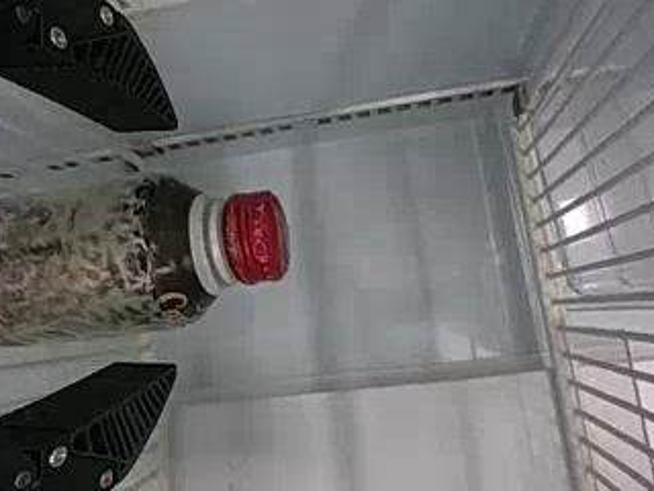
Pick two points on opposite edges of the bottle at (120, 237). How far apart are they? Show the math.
Real span: about 5.9 cm
Edge pixels: (114, 181), (131, 331)
Span in pixels = sqrt((131 - 114)^2 + (331 - 181)^2) = 151 px
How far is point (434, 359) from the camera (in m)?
0.31
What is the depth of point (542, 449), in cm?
28.1
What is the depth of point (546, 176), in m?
0.27
